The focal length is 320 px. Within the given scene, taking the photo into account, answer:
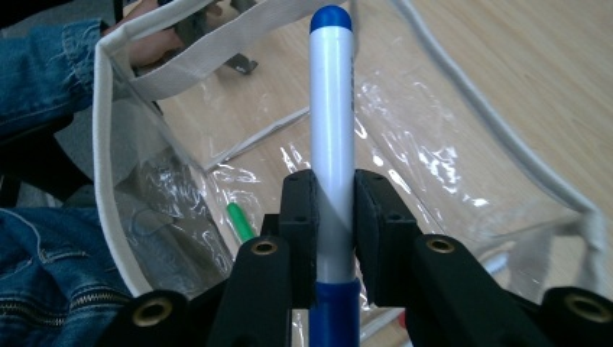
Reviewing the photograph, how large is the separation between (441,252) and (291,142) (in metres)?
0.319

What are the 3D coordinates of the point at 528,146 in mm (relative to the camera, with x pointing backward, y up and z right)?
(-357, 31, 255)

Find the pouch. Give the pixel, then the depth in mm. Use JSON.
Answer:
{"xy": [101, 145], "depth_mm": 156}

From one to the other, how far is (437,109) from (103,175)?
35.5 cm

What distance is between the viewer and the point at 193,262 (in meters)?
0.362

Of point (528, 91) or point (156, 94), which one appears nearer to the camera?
point (156, 94)

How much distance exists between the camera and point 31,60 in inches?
14.71

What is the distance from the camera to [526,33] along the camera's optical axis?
412 mm

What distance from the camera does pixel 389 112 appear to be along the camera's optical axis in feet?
1.264

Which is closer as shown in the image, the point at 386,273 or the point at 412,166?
the point at 386,273

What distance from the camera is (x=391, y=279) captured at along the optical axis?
7.8 centimetres

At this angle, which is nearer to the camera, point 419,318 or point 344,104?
point 419,318

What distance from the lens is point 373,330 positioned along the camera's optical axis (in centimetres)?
29.7

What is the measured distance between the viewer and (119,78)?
7.39 inches

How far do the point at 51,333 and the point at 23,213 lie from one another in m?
0.137

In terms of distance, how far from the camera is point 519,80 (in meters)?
0.389

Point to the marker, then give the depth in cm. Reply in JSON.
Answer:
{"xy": [333, 123], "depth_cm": 11.3}

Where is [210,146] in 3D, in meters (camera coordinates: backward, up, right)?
(-0.383, 0.033, -0.117)

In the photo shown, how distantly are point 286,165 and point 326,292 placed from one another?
27.4cm
